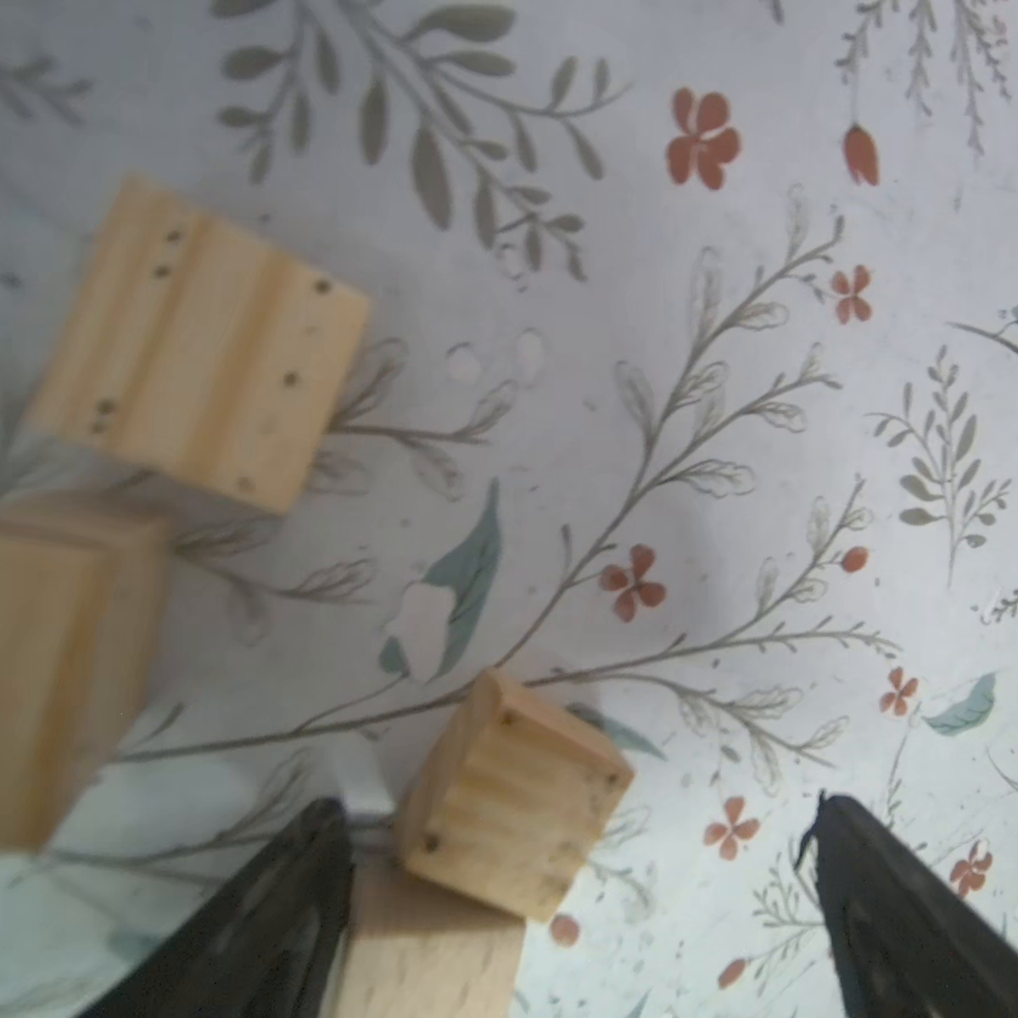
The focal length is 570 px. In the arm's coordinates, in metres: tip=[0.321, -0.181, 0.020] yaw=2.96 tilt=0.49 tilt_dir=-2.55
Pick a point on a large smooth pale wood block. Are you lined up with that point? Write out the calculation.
Large smooth pale wood block: pixel (435, 948)
Spot straight below the gripper: (577, 821)
Gap right in the image ≈ -0.024 m
Gap up in the image ≈ -0.014 m
Image right, in the arm's axes = (cos(yaw), sin(yaw)) = (cos(2.96), sin(2.96)) = (-0.984, 0.181)
Image up, in the arm's axes = (-sin(yaw), cos(yaw)) = (-0.181, -0.984)
Move = gap right × image right + gap up × image up = -0.024 × (-0.984, 0.181) + (-0.014) × (-0.181, -0.984) = (0.026, 0.009) m
New position = tip + move = (0.321, -0.181) + (0.026, 0.009) = (0.347, -0.172) m
Length of the move = √(0.026² + 0.009²) = 0.028 m
Lined up (within 0.02 m)? 0.028 ≥ 0.02, so no
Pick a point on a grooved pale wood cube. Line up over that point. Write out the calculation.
Grooved pale wood cube: pixel (209, 341)
Spot straight below the gripper: (577, 821)
Gap right in the image ≈ -0.049 m
Gap up in the image ≈ 0.071 m
Image right, in the arm's axes = (cos(yaw), sin(yaw)) = (cos(2.96), sin(2.96)) = (-0.984, 0.181)
Image up, in the arm's axes = (-sin(yaw), cos(yaw)) = (-0.181, -0.984)
Move = gap right × image right + gap up × image up = -0.049 × (-0.984, 0.181) + 0.071 × (-0.181, -0.984) = (0.035, -0.079) m
New position = tip + move = (0.321, -0.181) + (0.035, -0.079) = (0.356, -0.260) m
Length of the move = √(0.035² + (-0.079)²) = 0.086 m
Lined up to begin with (within 0.02 m)? 0.086 ≥ 0.02, so no
